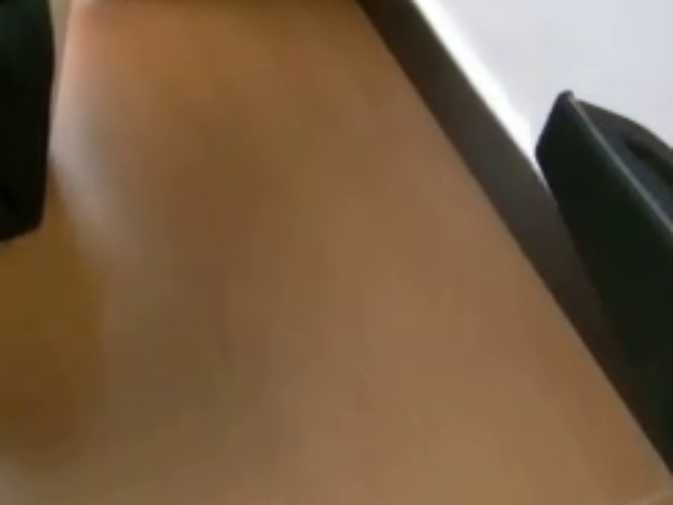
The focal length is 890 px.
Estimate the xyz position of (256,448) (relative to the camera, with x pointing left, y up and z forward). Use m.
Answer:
(0.070, -0.166, 0.777)

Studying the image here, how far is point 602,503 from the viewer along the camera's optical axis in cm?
82.3

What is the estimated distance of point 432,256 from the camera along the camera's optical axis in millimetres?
904

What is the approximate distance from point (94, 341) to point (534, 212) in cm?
43.3

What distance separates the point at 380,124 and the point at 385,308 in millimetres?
213

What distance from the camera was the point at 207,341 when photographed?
2.669 feet

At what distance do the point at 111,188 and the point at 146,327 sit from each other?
0.156 m

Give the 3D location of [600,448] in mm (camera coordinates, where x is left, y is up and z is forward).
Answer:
(-220, -166, 846)

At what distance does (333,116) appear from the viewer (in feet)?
3.159

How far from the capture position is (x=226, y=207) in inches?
34.81

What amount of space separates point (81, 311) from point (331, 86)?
375 millimetres

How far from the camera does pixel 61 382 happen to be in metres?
0.767

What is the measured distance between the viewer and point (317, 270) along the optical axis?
872 millimetres

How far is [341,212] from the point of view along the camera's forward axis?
908mm

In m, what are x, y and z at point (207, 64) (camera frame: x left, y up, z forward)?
(0.142, 0.209, 0.966)

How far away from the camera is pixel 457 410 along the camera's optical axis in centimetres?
83.5

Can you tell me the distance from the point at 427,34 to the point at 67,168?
16.04 inches

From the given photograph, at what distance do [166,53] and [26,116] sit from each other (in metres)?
0.457
